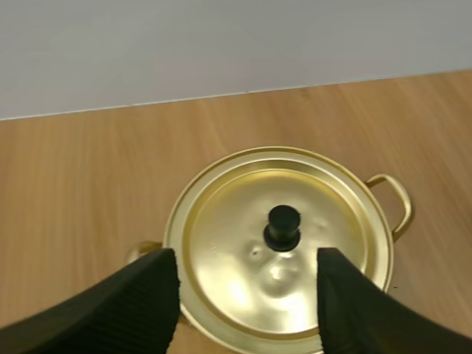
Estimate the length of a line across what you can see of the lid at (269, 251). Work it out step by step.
Real size ≈ 16.9 cm
Opposite edges: (197, 326), (349, 171)
Apparent size = √((349 - 197)² + (326 - 171)²) = 217 px
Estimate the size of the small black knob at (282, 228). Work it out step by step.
Real size ≈ 3.4 cm
Opposite edges: (282, 205), (282, 251)
Apparent size = 251 - 205 = 46 px
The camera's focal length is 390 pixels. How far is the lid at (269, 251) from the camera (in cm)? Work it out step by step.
Distance from the camera = focal length × real size / apparent size = 390 × 16.9 / 217 = 30.4 cm
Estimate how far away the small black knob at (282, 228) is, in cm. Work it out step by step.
Distance from the camera = focal length × real size / apparent size = 390 × 3.4 / 46 = 28.8 cm
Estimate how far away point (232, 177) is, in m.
0.319
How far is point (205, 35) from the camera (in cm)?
39.8
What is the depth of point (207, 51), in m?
0.413
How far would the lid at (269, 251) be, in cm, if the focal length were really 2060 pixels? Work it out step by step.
Distance from the camera = focal length × real size / apparent size = 2060 × 16.9 / 217 = 160.4 cm
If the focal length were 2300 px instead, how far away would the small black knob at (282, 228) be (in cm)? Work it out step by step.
Distance from the camera = focal length × real size / apparent size = 2300 × 3.4 / 46 = 170.0 cm
